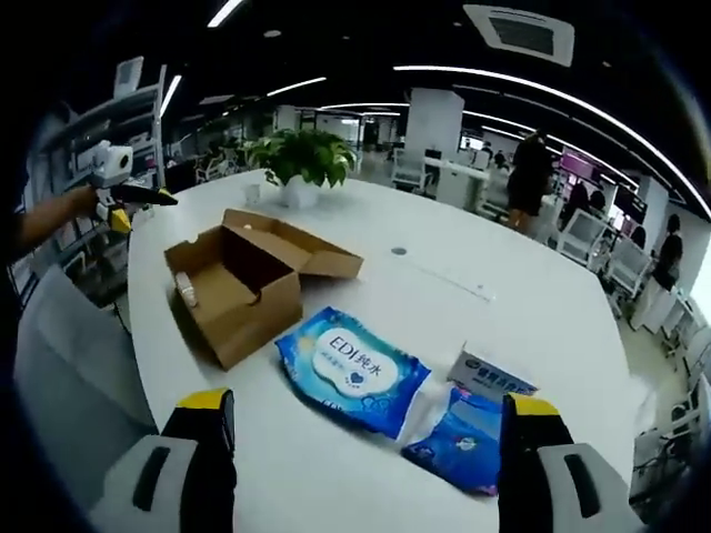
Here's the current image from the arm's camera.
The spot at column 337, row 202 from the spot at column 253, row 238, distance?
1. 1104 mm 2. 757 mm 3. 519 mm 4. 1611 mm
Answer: 3.
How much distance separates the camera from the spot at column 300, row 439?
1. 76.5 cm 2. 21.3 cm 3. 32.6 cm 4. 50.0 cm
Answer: 2.
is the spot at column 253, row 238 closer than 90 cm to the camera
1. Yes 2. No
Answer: 1.
